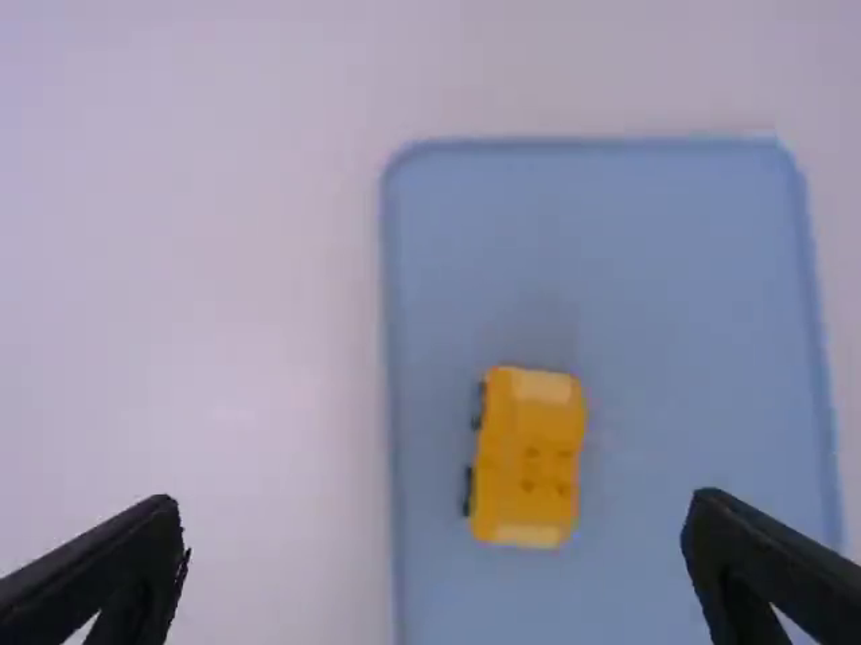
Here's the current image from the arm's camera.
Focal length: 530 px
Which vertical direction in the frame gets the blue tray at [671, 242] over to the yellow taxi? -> down
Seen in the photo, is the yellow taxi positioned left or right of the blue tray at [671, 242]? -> left
